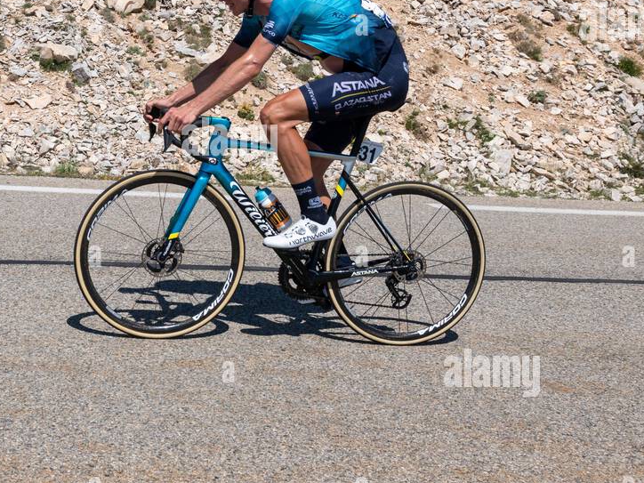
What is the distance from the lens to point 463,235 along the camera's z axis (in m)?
5.22

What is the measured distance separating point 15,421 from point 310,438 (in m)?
1.28

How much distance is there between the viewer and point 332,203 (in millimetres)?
4941

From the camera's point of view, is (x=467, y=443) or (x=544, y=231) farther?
(x=544, y=231)

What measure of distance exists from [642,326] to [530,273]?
1.08 metres

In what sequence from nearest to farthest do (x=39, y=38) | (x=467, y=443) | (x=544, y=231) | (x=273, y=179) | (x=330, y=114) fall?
(x=467, y=443)
(x=330, y=114)
(x=544, y=231)
(x=273, y=179)
(x=39, y=38)

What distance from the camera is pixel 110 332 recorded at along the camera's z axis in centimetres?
477

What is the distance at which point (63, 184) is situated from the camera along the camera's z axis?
8459mm

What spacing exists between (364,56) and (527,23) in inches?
420

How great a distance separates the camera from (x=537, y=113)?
12790 millimetres

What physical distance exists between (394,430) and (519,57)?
10931 mm

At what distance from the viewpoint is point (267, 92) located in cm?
1206

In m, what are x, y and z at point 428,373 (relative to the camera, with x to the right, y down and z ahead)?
(0.55, 0.69, 4.66)

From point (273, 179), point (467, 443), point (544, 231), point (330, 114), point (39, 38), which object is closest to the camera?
point (467, 443)

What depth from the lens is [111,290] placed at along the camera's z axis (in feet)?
16.5

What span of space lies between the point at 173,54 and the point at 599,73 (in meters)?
6.65

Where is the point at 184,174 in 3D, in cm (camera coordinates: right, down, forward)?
(-76, -37, 469)

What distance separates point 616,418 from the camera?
4.32 m

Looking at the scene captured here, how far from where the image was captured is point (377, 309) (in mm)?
5278

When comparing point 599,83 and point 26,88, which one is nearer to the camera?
point 26,88

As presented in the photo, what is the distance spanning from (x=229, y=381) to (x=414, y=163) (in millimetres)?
7282

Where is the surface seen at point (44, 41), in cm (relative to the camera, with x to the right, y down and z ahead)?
(-394, -284, 1174)

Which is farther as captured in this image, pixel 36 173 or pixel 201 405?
pixel 36 173
